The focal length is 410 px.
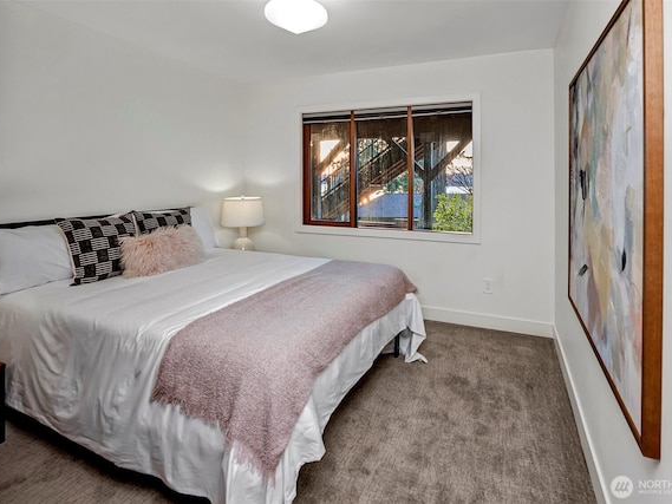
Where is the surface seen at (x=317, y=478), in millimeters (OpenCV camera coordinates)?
(-84, 1015, 1823)

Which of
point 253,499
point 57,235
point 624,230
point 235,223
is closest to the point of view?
point 624,230

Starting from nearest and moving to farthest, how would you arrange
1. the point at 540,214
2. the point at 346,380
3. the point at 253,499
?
the point at 253,499, the point at 346,380, the point at 540,214

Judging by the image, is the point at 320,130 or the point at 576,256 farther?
the point at 320,130

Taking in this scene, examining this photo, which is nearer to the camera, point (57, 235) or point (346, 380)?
point (346, 380)

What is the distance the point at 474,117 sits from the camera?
3.62 metres

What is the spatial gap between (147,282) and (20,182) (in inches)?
43.0

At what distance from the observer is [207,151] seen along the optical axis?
423cm

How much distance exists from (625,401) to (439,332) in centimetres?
245

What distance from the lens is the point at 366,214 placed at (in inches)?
170

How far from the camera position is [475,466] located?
189 cm

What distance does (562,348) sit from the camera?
2.89 metres

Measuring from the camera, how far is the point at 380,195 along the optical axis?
13.8 ft

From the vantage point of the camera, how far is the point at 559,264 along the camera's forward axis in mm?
3151

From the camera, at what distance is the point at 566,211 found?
2.73m

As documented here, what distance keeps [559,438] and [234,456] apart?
5.44ft

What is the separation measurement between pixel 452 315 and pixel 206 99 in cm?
327

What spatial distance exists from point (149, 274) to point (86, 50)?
1752 mm

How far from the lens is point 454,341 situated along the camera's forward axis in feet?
11.2

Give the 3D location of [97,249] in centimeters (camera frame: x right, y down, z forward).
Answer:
(-157, -2, 269)

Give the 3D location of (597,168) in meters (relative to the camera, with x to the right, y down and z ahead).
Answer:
(1.05, -0.34, 1.63)

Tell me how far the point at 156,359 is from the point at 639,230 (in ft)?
5.82

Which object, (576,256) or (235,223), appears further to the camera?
(235,223)
